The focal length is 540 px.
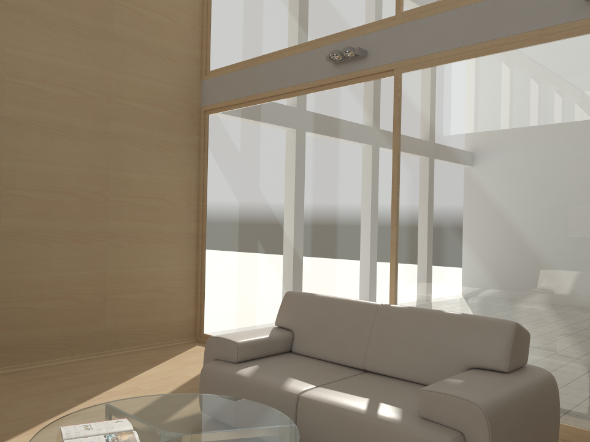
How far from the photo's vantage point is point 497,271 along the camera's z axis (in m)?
3.83

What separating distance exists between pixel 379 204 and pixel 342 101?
102 centimetres

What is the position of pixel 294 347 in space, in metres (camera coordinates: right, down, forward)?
(-0.01, 0.90, 3.88)

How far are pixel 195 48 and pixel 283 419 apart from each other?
4713mm

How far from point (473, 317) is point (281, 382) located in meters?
1.17

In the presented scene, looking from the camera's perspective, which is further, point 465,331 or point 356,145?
point 356,145

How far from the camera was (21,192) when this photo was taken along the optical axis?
16.0ft

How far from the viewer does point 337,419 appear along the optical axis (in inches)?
109

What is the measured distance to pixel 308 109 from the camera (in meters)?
5.15

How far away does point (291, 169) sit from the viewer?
17.3ft

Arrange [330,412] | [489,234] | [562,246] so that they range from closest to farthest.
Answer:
[330,412], [562,246], [489,234]

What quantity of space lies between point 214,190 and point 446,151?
2.86m

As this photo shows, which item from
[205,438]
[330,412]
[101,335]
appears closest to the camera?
[205,438]

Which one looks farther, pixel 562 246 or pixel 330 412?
pixel 562 246

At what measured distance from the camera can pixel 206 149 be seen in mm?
6232

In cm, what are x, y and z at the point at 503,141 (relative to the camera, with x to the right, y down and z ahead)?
(146, -55, 382)

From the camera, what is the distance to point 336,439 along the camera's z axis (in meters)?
2.77

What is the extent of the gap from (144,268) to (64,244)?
899mm

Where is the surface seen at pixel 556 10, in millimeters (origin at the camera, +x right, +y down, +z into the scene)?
(1722, -1389, 3597)

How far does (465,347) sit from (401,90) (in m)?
2.24

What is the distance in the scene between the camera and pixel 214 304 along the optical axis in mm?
6058

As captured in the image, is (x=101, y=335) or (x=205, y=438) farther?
(x=101, y=335)

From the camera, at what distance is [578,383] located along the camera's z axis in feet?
11.3
